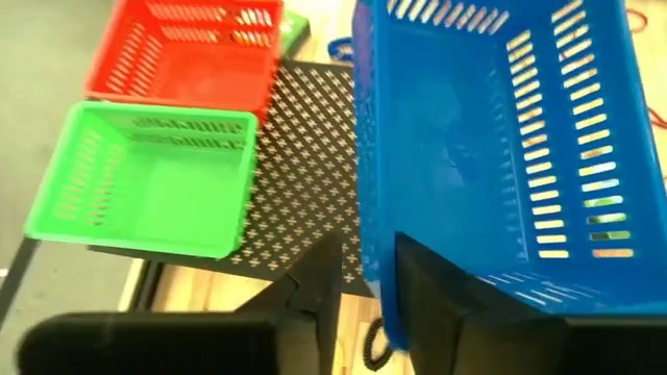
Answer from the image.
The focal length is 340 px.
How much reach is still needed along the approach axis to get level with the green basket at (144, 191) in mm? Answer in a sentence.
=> The approach depth from the fingertips to the green basket at (144, 191) is about 192mm.
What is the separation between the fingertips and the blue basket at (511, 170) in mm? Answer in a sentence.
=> The Euclidean distance from the gripper fingertips to the blue basket at (511, 170) is 117mm.
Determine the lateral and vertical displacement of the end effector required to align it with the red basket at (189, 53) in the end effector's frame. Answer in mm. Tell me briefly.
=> You'd move 164mm left and 71mm up.
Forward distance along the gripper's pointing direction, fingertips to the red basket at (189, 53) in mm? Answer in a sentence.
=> Along the gripper's pointing direction, the red basket at (189, 53) lies ahead of the fingertips by 279mm.
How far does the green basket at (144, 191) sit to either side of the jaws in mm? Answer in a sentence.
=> The left/right displacement of the green basket at (144, 191) relative to the tool tip is 187mm left.
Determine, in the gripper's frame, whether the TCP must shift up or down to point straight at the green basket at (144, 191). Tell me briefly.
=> The gripper should go down.
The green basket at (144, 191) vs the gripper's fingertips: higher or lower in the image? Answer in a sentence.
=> The green basket at (144, 191) is higher in the image.
